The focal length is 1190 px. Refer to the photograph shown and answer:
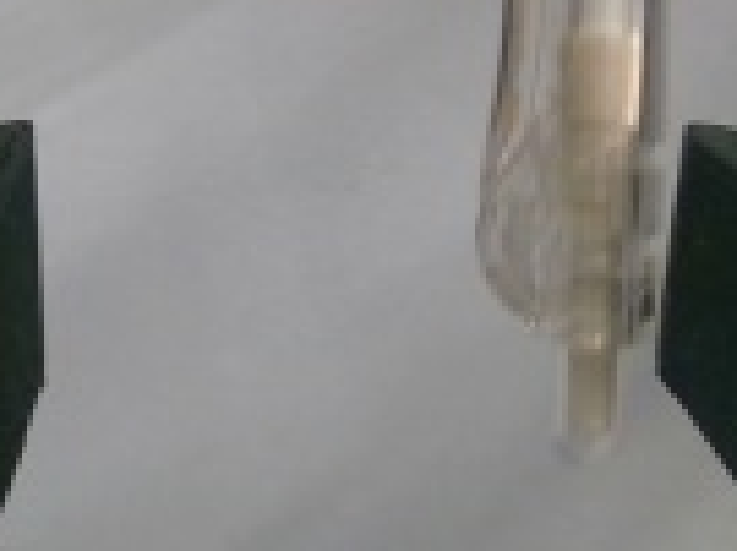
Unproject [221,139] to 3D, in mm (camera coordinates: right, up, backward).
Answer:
(-25, 23, -195)

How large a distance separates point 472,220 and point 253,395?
0.05 meters

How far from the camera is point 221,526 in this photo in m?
0.16

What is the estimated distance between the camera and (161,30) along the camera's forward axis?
0.20 meters

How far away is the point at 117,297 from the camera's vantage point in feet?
0.58

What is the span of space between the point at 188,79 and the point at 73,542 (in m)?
0.08

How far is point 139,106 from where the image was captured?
0.20 metres

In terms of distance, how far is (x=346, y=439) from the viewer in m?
0.17

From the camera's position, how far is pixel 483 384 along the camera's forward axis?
0.18 metres

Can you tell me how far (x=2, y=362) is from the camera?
0.09 metres

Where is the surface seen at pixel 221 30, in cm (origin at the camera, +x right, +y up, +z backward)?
(-2.6, 4.3, -20.6)

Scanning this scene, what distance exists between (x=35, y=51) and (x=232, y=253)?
51 mm

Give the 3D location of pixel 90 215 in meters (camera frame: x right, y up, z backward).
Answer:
(-0.044, 0.010, -0.184)

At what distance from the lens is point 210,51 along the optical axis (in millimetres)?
203

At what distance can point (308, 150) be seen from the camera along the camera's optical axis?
0.646ft
